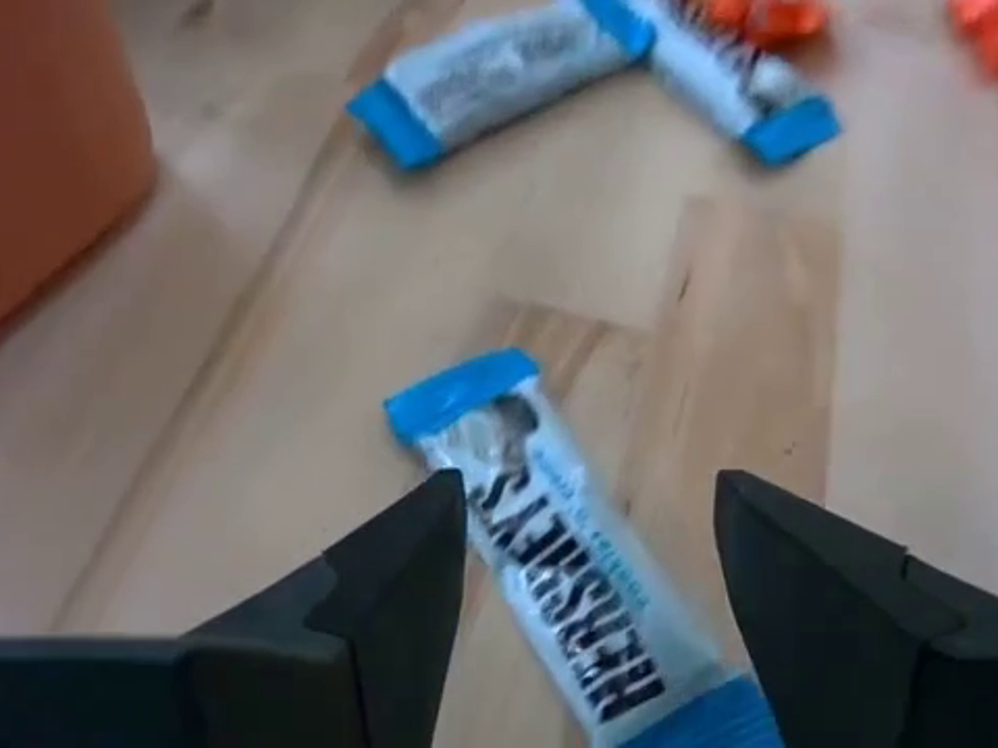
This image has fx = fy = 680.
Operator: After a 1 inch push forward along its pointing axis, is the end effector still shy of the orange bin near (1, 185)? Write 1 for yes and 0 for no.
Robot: 1
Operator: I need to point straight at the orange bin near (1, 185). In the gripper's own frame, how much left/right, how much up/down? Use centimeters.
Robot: left: 12.1 centimeters, then up: 4.6 centimeters
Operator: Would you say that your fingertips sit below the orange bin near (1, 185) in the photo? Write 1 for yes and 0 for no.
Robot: 1
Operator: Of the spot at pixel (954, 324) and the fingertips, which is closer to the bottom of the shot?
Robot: the fingertips
